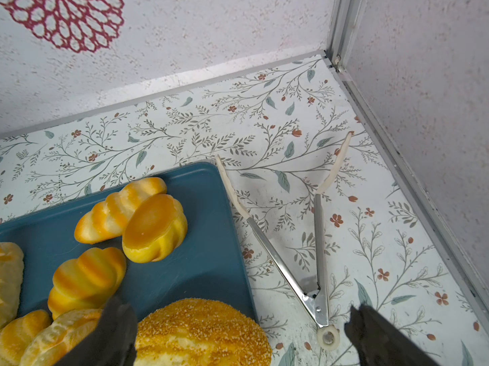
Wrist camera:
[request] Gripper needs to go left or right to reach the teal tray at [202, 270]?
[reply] I'm going with left.
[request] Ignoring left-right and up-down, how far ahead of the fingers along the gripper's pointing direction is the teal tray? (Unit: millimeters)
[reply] 154 mm or so.
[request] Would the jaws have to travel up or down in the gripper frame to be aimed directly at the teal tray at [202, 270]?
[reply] Go down.
